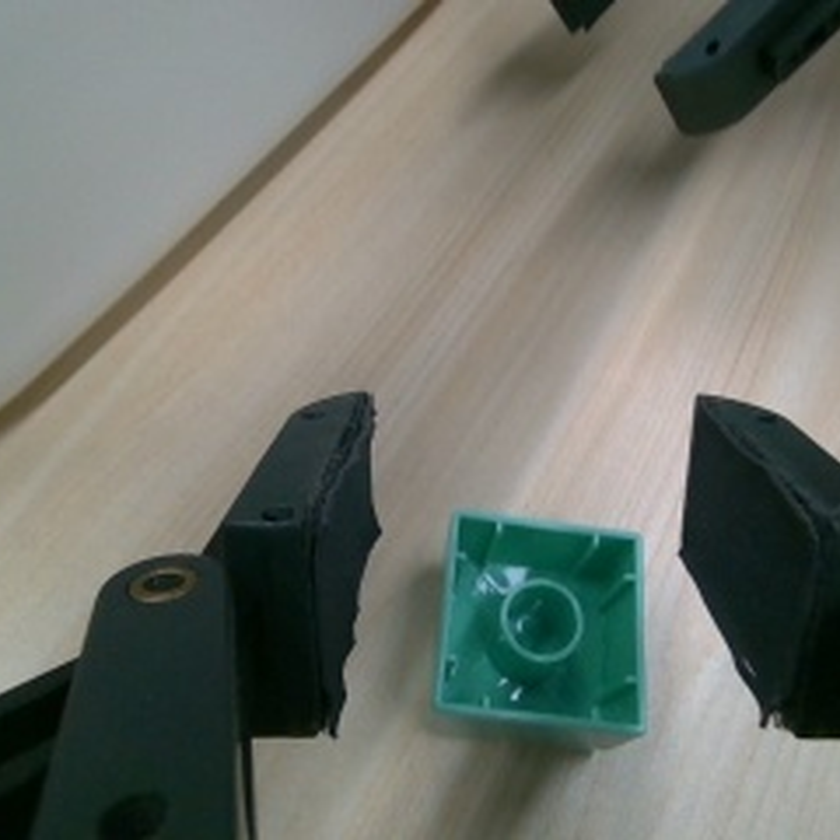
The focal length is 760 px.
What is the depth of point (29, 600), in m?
0.132
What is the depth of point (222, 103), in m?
0.152
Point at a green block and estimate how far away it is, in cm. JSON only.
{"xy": [544, 582], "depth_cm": 12.1}
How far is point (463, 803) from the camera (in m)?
0.124
